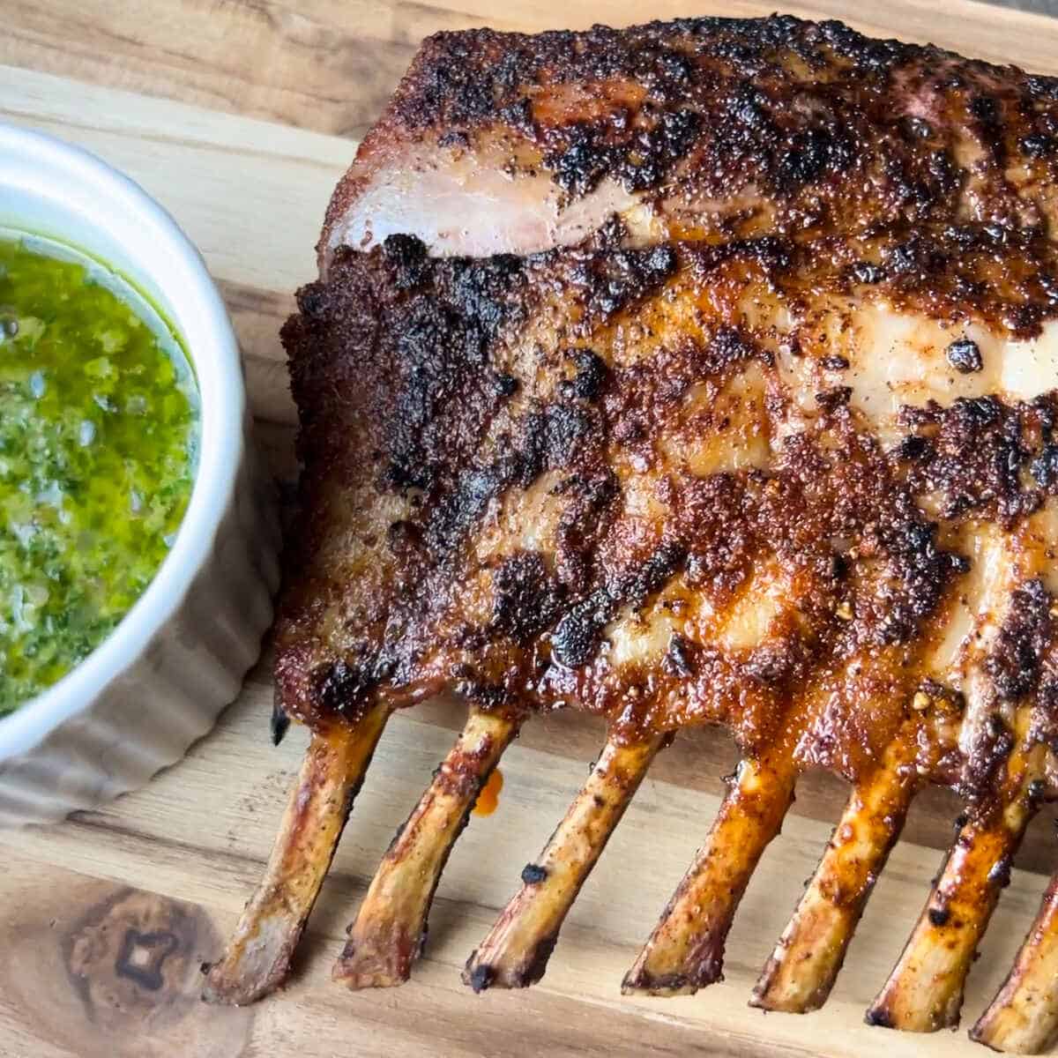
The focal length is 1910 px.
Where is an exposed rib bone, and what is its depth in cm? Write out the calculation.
Pixel: (295, 862)
Opposite edges: (234, 1002), (376, 705)
Apparent size = sqrt((376 - 234)**2 + (1002 - 705)**2) = 329 px
Real size ~ 4.7 cm
Depth = focal length * real size / apparent size = 1910 * 4.7 / 329 = 27.3 cm
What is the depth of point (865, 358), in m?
0.265
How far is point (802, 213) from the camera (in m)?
0.275
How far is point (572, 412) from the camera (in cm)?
26.7
